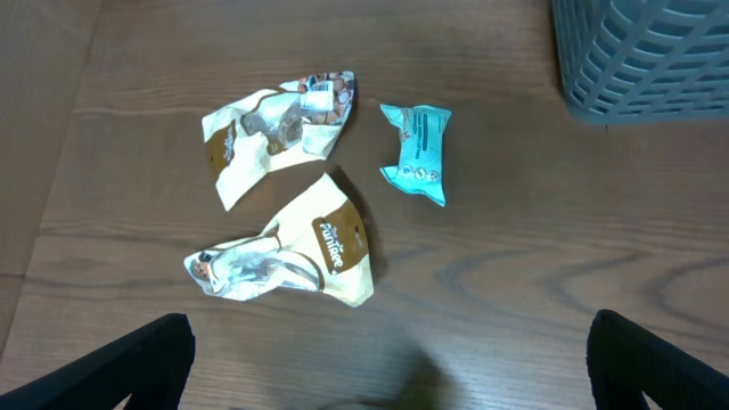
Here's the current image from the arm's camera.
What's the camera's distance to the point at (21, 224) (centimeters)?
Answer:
52.5 cm
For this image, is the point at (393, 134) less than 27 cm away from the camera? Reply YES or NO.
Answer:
NO
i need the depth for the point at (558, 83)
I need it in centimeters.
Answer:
44.5 cm
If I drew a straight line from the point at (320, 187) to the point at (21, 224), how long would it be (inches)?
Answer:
17.9 in
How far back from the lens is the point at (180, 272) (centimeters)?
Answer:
47.8 cm
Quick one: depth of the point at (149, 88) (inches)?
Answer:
22.2 in
